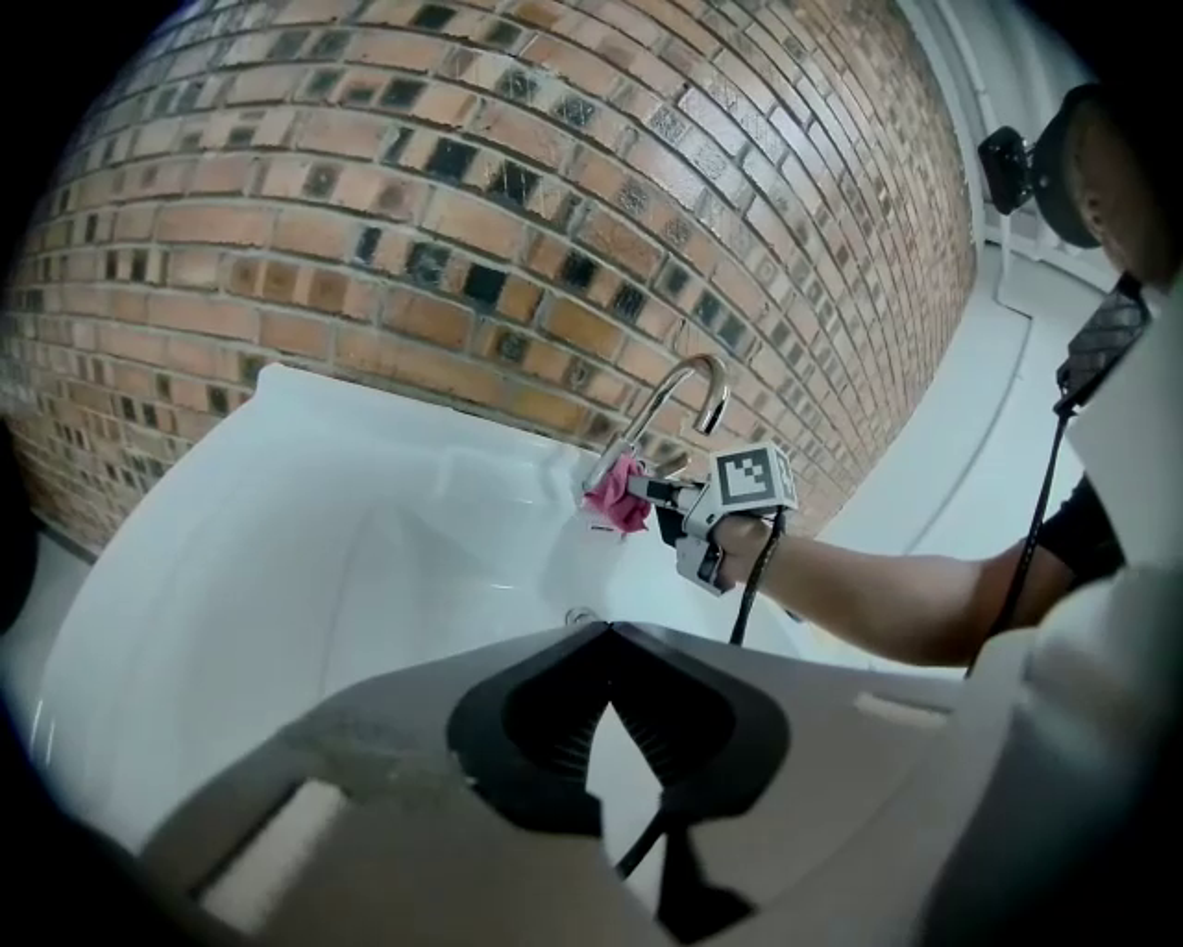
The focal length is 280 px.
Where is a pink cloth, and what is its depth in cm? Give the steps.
Location: (625, 511)
Endpoints: (606, 477), (647, 515)
Size in the image = √((647 − 606)² + (515 − 477)²) = 56 px
Actual size ≈ 7.5 cm
Depth = focal length × actual size ÷ size in the image = 280 × 7.5 ÷ 56 = 37.5 cm
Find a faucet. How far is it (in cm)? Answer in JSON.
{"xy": [708, 367], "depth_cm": 27.6}
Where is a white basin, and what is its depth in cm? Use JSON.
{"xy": [346, 533], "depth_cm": 22.1}
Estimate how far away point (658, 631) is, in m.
0.089
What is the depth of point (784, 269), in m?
0.359
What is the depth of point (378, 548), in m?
0.236
